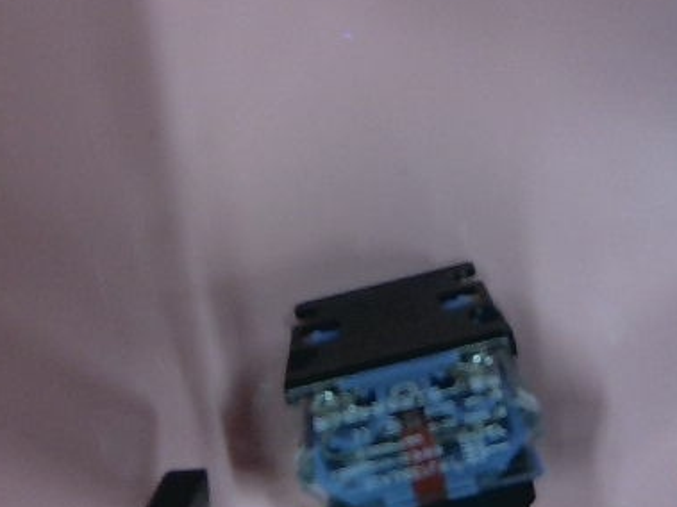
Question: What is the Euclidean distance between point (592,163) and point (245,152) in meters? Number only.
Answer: 0.058

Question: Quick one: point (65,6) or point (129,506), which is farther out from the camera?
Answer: point (129,506)

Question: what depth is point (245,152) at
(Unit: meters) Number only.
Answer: 0.135

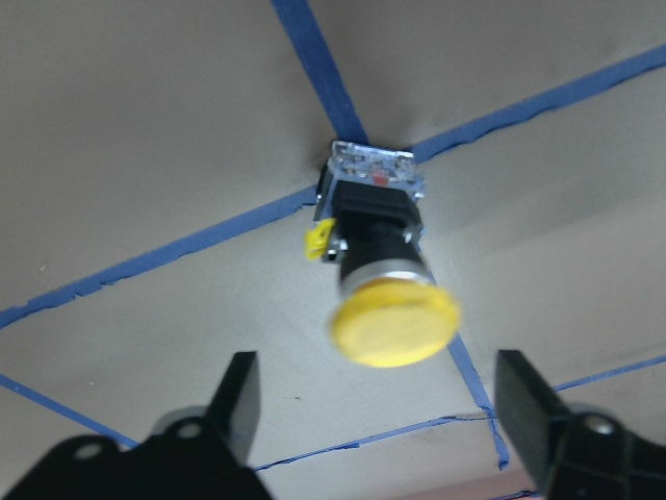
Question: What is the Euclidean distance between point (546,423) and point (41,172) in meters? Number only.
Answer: 0.187

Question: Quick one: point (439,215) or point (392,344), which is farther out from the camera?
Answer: point (439,215)

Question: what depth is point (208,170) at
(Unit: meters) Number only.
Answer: 0.188

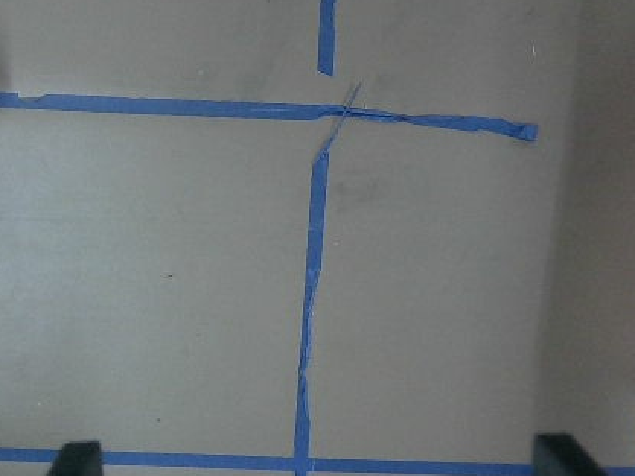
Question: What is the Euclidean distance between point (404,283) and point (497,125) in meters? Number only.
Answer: 0.116

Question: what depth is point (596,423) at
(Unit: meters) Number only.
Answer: 0.502

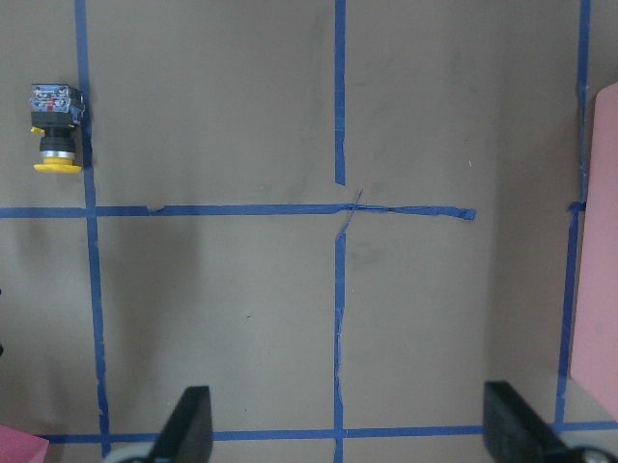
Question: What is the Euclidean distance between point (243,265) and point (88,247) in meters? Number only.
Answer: 0.153

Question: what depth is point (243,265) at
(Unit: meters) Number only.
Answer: 0.447

